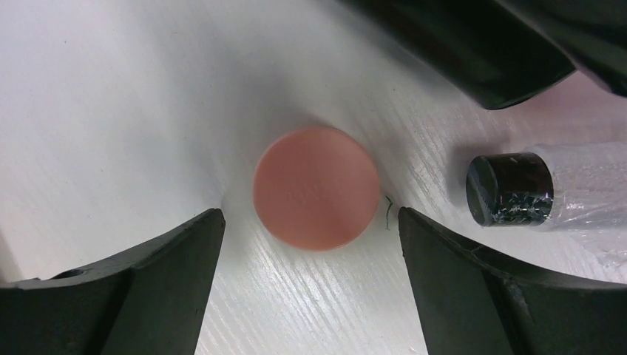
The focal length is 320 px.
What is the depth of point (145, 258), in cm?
8.7
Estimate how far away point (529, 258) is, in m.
0.152
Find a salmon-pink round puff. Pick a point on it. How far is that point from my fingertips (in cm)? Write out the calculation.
Where the fingertips would meet: pixel (308, 214), depth: about 15.0 cm
Salmon-pink round puff: pixel (316, 192), depth: about 13.6 cm
Forward = object depth - fingertip depth = 13.6 - 15.0 = -1.4 cm
Right of the fingertips: about 0.4 cm
Down from the fingertips: about -1.1 cm
Straight-line distance = sqrt(forward^2 + right^2 + down^2) = sqrt((-1.4)^2 + 0.4^2 + (-1.1)^2) = 1.8 cm
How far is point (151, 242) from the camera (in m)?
0.100
